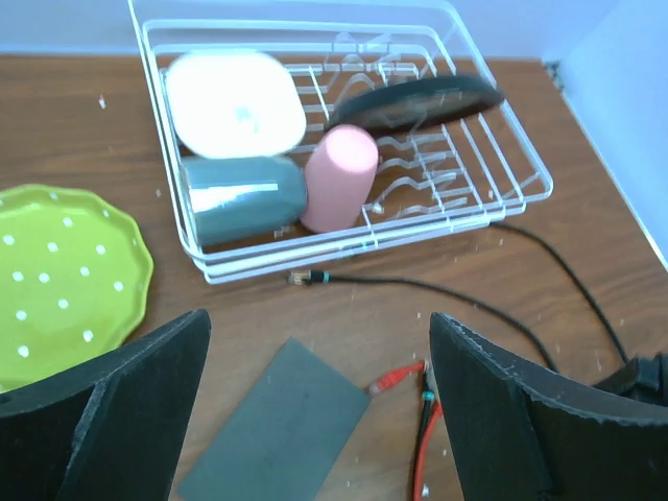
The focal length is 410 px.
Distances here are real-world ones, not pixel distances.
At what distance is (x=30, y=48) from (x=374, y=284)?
484 millimetres

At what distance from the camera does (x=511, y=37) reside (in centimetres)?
69.3

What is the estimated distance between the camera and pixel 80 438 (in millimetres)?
74

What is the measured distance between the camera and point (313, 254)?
45.9 cm

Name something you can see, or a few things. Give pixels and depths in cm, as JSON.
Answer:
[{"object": "green dotted plate", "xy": [63, 277], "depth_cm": 37.4}, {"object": "switch", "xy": [277, 428], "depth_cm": 36.1}]

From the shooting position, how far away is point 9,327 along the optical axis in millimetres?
346

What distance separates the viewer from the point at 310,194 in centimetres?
41.2

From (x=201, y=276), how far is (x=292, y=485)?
0.711 ft

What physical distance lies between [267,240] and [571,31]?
686 millimetres

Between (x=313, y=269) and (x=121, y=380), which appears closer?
(x=121, y=380)

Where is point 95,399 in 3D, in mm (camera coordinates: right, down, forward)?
(-47, 28, 78)

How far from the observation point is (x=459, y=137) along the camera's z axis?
23.78 inches

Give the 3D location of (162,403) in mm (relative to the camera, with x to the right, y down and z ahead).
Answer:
(-47, 40, 107)

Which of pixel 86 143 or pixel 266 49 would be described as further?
pixel 266 49

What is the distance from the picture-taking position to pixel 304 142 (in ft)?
1.68

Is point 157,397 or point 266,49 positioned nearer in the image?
point 157,397

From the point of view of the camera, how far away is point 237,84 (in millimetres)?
475

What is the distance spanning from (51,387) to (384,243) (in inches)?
16.48
